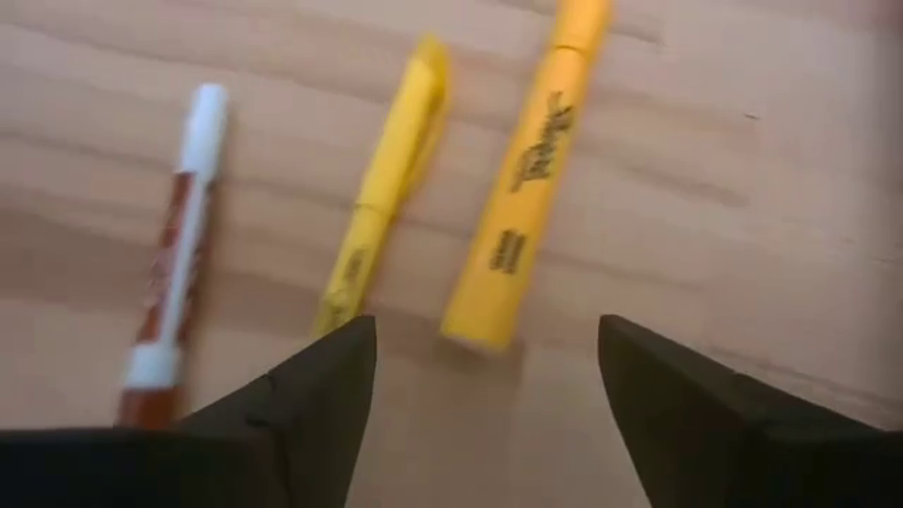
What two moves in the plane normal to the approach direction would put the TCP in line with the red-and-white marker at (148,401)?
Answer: 8.9 centimeters to the left / 2.2 centimeters down
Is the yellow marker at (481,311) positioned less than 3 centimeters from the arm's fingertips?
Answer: yep
